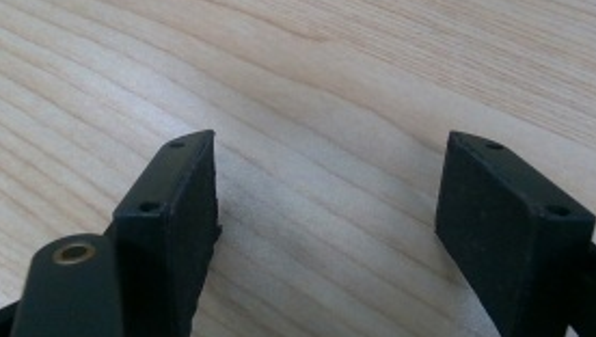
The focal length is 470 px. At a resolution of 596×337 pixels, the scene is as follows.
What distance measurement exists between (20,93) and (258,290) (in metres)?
0.083

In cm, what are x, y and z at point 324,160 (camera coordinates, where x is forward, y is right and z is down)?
(11.6, 0.7, -0.2)

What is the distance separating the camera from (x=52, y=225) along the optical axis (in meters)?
0.107

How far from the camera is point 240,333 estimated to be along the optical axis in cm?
9.8

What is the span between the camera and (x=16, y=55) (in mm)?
128

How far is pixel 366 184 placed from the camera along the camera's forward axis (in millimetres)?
113

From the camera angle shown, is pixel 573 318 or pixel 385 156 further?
pixel 385 156

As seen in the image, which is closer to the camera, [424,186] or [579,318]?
[579,318]

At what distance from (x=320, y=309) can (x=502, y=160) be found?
0.047 m

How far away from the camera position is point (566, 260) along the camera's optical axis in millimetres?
69

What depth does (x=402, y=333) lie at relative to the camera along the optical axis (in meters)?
0.099

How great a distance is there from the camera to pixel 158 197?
0.226ft

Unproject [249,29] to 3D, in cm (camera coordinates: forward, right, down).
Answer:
(13.4, -1.4, -4.0)

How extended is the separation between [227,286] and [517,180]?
0.201 feet

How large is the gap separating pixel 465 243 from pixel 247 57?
0.077 m

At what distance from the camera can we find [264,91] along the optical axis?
0.125 meters

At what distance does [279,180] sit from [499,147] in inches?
1.95

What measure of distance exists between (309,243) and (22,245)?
6.5 centimetres

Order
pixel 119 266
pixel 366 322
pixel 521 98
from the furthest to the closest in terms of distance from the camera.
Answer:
pixel 521 98 → pixel 366 322 → pixel 119 266

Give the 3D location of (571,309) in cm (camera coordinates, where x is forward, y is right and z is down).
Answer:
(7.1, 4.0, 2.1)

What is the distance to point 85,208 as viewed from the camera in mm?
109

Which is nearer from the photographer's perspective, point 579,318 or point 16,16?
point 579,318

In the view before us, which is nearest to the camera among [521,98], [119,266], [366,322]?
[119,266]
